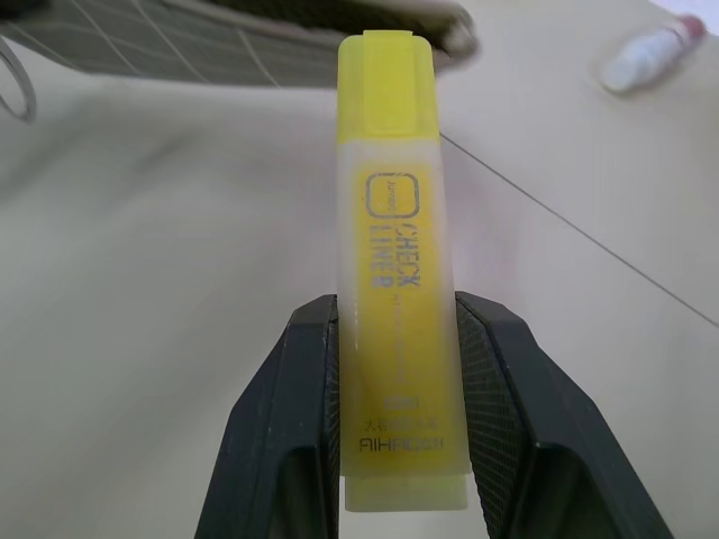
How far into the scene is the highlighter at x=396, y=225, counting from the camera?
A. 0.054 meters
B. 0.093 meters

B

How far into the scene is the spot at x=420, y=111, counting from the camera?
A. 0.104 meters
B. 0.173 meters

A

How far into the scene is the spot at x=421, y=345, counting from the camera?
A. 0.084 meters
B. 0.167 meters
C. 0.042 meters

A

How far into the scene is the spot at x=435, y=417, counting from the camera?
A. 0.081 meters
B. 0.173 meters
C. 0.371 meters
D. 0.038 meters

A

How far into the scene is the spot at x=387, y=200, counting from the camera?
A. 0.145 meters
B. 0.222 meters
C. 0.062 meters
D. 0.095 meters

D

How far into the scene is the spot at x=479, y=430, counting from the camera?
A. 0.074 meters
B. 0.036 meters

A

